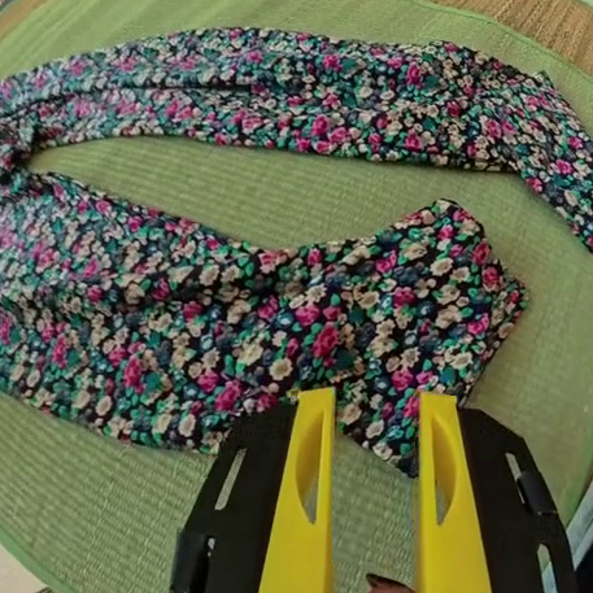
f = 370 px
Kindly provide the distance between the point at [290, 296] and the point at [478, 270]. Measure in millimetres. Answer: roughly 117 mm
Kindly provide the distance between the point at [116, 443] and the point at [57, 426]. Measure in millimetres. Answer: roughly 52 mm
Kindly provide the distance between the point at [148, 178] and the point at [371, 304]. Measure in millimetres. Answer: roughly 202 mm
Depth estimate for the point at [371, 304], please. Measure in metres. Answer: roughly 0.214 m
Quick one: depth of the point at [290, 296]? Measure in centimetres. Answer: roughly 22.4 cm
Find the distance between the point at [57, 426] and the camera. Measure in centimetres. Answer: roughly 22.2 cm
